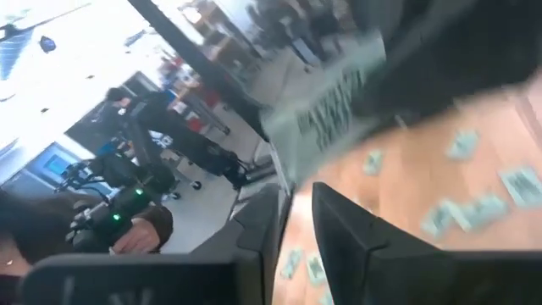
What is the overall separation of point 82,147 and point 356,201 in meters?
4.190

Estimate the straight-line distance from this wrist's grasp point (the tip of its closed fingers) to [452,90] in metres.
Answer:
0.083

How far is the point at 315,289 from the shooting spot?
1.565ft

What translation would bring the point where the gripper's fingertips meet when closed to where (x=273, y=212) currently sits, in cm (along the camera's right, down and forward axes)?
(-0.9, 0.0, -2.8)

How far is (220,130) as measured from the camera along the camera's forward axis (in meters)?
4.417

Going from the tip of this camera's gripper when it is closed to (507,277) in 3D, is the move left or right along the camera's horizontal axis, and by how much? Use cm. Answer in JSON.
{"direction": "right", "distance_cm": 1.9}

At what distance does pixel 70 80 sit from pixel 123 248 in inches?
160.76

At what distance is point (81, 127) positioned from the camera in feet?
12.112

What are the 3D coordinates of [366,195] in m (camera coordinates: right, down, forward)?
(0.196, 0.092, 0.550)

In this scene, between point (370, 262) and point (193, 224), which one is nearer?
point (370, 262)

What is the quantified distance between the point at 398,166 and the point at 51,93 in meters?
4.326

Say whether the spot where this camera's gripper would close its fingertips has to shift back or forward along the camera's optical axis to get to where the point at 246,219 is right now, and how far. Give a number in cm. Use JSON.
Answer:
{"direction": "back", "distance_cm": 3.6}

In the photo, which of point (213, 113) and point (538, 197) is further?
point (213, 113)

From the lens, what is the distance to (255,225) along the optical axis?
6.9 cm

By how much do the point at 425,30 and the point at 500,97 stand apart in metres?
0.514

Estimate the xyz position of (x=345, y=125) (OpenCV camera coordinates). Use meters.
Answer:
(0.035, -0.011, 0.127)

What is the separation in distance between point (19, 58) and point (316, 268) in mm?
4427

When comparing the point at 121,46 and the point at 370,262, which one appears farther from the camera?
the point at 121,46

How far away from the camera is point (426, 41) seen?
10.7cm

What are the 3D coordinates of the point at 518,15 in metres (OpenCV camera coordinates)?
(0.097, -0.052, 0.105)

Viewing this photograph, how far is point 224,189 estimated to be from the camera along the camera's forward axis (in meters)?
3.253

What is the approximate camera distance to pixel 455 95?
119mm

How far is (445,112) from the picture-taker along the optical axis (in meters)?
0.550

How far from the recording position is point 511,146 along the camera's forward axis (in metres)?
0.409

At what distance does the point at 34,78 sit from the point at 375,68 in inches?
178.26

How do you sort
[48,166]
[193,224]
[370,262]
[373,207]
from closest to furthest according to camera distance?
1. [370,262]
2. [373,207]
3. [193,224]
4. [48,166]

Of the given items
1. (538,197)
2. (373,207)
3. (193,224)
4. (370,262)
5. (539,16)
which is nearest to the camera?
(370,262)
